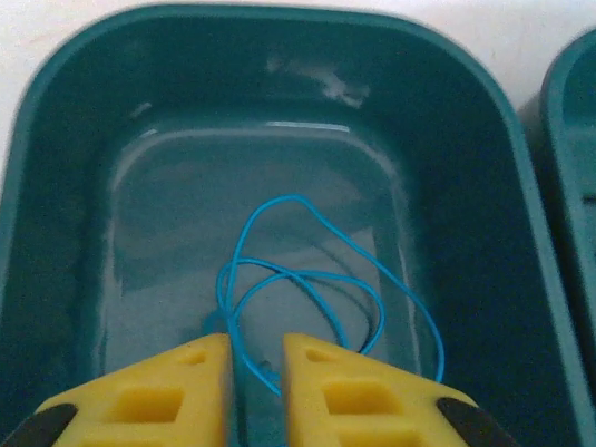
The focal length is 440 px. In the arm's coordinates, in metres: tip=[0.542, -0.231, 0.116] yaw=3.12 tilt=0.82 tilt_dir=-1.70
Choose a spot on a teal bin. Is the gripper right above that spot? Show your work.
Teal bin: at (175, 116)
Where the gripper would land: (232, 357)
Gap right in the image ≈ -0.026 m
Gap up in the image ≈ 0.099 m
Image right, in the arm's axes = (cos(yaw), sin(yaw)) = (cos(3.12), sin(3.12)) = (-1.000, 0.022)
Image up, in the arm's axes = (-sin(yaw), cos(yaw)) = (-0.022, -1.000)
Move = gap right × image right + gap up × image up = -0.026 × (-1.000, 0.022) + 0.099 × (-0.022, -1.000) = (0.024, -0.100) m
Goal = tip + move = (0.542, -0.231) + (0.024, -0.100) = (0.566, -0.331) m
Length of the move = √(0.024² + (-0.100)²) = 0.103 m
Lined up (within 0.02 m)? 0.103 ≥ 0.02, so no
